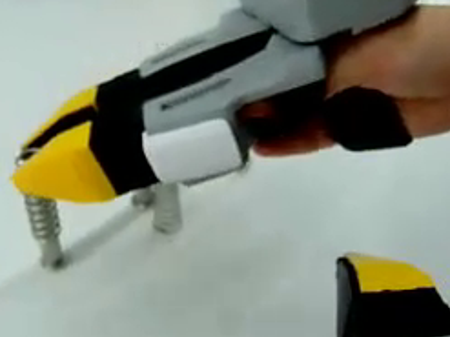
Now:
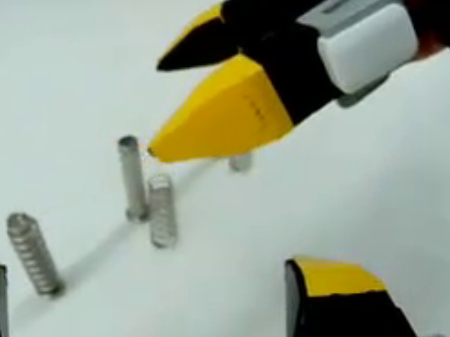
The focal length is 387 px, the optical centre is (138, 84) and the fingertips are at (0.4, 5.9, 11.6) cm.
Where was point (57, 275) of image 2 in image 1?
[61, 250]
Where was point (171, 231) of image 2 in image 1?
[176, 219]
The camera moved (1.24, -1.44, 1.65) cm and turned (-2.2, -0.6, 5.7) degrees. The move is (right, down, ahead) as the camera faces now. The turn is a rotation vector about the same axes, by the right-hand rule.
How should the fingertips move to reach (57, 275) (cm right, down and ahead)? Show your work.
Same point in image 1: (61, 250)
Lens distortion: too large to triangulate
Depth ≈ 18.6 cm
Right of the camera ≈ -4.4 cm
Down from the camera ≈ 10.3 cm
From the fingertips = (right, down, depth) − fingertips = (-4.4, 10.3, 18.6) − (0.4, 5.9, 11.6) = (-4.8, 4.4, 7.0) cm
Between the fingers? no
